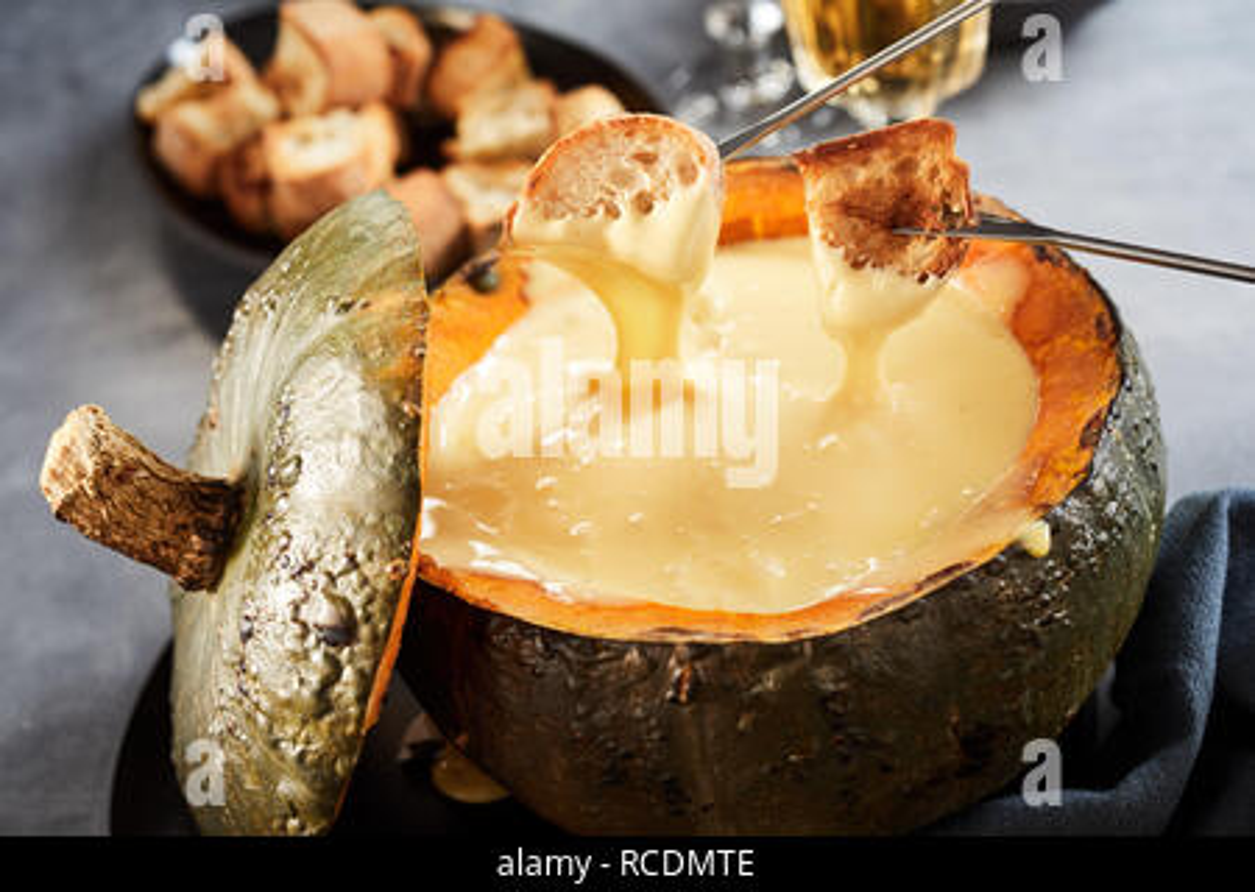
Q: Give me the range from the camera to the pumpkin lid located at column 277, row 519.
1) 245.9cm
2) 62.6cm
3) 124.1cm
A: 2
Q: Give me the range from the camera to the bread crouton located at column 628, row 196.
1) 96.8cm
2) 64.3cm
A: 2
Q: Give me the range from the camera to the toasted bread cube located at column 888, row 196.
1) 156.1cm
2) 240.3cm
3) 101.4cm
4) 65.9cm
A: 4
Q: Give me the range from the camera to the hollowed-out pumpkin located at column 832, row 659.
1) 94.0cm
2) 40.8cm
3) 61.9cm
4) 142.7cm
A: 3
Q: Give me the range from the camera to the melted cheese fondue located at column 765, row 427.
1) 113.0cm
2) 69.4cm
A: 2
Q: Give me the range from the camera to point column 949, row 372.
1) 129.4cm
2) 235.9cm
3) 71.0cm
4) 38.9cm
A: 3
